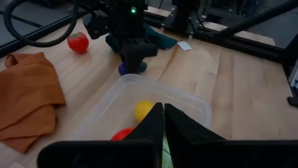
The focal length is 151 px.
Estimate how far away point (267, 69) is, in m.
0.467
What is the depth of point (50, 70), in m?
0.338
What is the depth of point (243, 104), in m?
0.357
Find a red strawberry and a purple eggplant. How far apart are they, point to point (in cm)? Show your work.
Red strawberry: pixel (78, 42), depth ≈ 39.9 cm
Purple eggplant: pixel (122, 69), depth ≈ 36.3 cm
Gap in the image plane ≈ 14.7 cm
Depth gap = 39.9 - 36.3 = 3.6 cm
Straight-line distance = sqrt(gap in the image plane^2 + depth gap^2) = sqrt(14.7^2 + 3.6^2) = 15.1 cm
